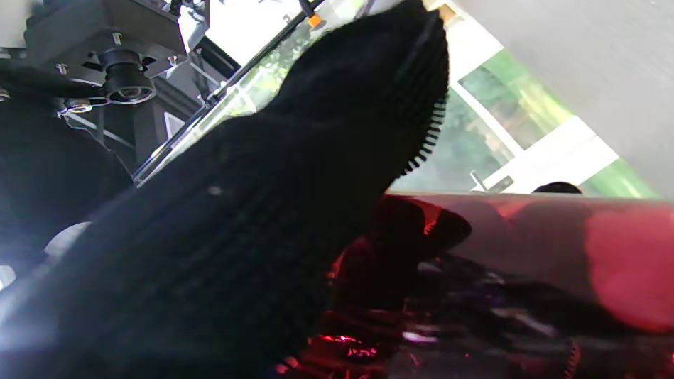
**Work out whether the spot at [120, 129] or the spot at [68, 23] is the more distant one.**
The spot at [120, 129] is further.

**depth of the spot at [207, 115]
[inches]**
Roughly 45.1 inches.

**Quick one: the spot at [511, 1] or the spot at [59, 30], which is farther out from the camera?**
The spot at [511, 1] is more distant.

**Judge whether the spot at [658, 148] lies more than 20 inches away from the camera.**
Nope

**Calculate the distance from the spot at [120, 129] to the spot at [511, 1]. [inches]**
Around 163.5 inches, point to point.

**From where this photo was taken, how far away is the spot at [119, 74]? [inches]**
Around 5.9 inches.

